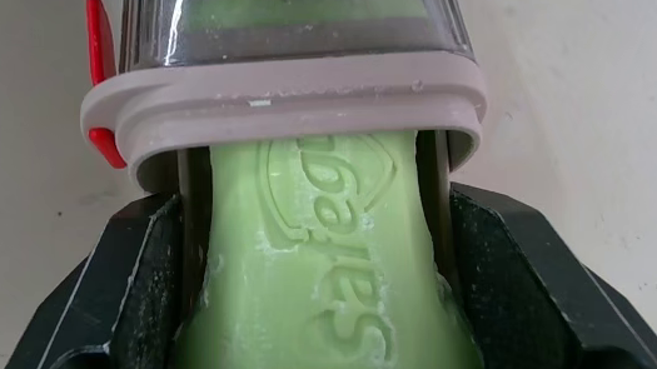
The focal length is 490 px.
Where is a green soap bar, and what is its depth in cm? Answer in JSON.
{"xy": [328, 347], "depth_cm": 6.8}
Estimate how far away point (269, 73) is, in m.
0.073
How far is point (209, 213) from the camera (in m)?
0.087
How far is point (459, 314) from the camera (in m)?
0.078
